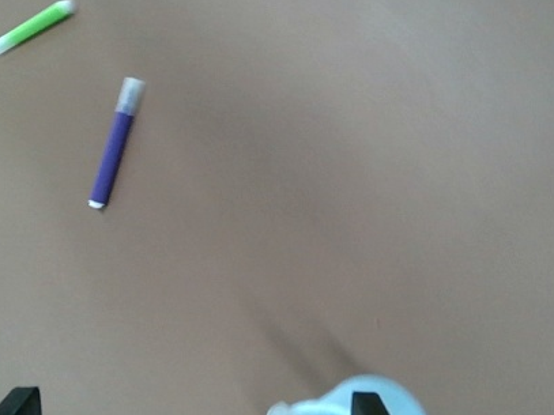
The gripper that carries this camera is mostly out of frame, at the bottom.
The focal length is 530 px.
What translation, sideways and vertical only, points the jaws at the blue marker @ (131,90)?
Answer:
8.7 centimeters to the left, 13.6 centimeters up
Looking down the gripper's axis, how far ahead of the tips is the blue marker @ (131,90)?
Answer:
Around 36.6 centimeters
